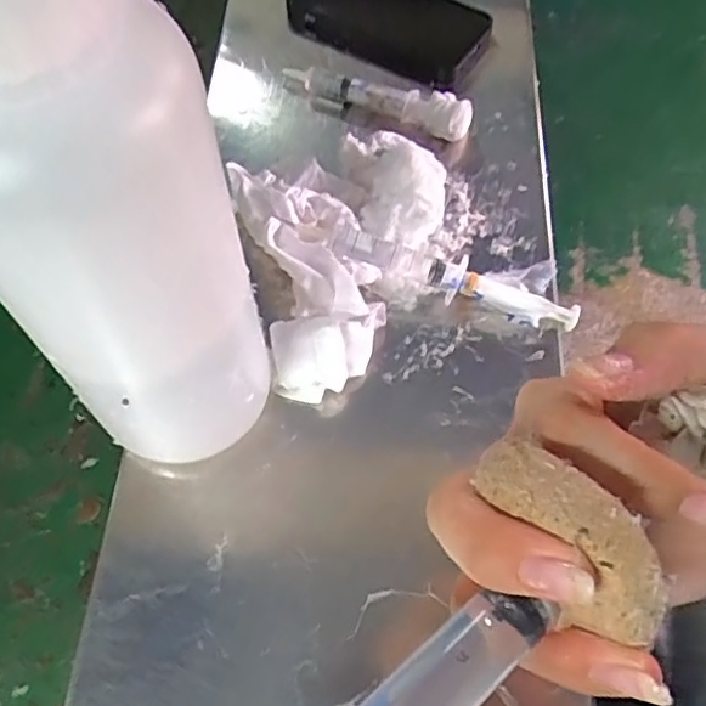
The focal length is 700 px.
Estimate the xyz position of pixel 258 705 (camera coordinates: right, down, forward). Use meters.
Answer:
(-0.042, 0.157, 0.314)

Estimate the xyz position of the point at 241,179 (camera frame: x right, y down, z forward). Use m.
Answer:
(-0.064, -0.099, 0.401)

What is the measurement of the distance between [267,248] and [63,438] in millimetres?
162

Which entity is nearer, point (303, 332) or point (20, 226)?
point (20, 226)

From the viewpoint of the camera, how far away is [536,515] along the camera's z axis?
0.496 feet

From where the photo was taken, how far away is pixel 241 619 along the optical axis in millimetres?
330

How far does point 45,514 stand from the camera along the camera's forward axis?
38.4 centimetres

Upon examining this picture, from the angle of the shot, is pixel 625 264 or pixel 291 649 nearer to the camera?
pixel 291 649

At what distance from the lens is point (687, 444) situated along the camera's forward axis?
18.4 centimetres

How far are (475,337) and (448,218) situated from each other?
83 millimetres

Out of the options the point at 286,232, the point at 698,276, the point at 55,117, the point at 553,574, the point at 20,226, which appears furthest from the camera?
the point at 698,276

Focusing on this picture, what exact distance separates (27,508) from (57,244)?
0.726 feet

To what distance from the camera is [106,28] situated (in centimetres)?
18.6

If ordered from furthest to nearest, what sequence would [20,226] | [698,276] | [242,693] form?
[698,276] > [242,693] > [20,226]

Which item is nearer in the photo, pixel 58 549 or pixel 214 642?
pixel 214 642

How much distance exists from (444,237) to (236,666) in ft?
0.860

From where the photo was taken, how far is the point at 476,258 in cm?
43.4

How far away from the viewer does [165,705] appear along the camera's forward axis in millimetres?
314

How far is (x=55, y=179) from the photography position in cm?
19.8

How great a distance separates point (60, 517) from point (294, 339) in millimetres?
161

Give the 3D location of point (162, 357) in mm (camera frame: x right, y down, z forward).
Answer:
(-79, 2, 292)

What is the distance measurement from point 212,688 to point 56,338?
0.173m

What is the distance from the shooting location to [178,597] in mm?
335
